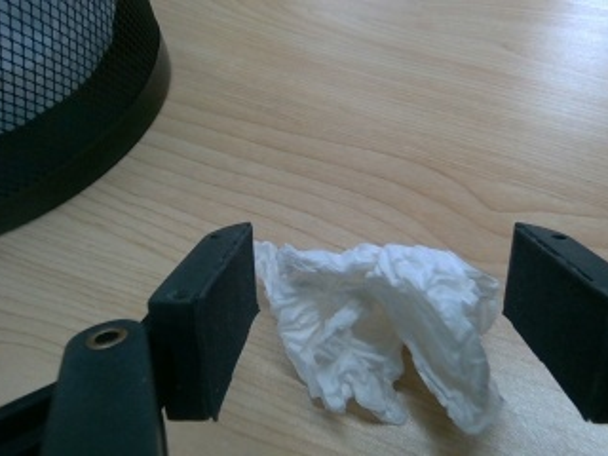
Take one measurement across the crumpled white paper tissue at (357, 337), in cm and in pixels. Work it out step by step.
True size ≈ 5.4 cm
Edge pixels: (280, 336), (482, 339)
Size in the image = √((482 − 280)² + (339 − 336)²) = 202 px
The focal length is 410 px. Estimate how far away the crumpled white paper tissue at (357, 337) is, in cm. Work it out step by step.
Depth = focal length × true size ÷ size in the image = 410 × 5.4 ÷ 202 = 11.0 cm
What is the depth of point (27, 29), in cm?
16.9
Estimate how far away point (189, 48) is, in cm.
23.7
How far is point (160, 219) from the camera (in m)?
0.166
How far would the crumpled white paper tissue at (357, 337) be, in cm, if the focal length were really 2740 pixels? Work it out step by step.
Depth = focal length × true size ÷ size in the image = 2740 × 5.4 ÷ 202 = 73.2 cm
